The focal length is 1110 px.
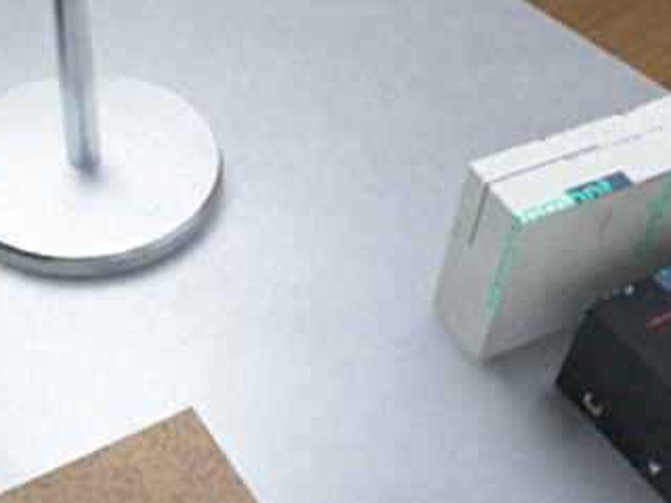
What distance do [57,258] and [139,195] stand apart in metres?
0.06

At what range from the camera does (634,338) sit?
455 millimetres

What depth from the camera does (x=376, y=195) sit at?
1.893ft

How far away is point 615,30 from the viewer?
1915mm

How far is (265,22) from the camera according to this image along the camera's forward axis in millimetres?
671

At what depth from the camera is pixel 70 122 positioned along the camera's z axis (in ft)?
1.73

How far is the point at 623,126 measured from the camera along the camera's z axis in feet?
1.60

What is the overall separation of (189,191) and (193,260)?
3.6 cm

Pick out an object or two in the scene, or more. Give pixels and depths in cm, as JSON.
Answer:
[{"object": "box", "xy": [636, 195], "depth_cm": 47.3}]

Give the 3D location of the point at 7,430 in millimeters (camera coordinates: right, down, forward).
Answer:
(-139, 76, 456)

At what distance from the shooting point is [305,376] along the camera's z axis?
493mm

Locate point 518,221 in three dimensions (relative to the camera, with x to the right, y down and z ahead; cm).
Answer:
(7.1, -1.1, 44.6)

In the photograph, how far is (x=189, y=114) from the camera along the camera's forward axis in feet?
1.92
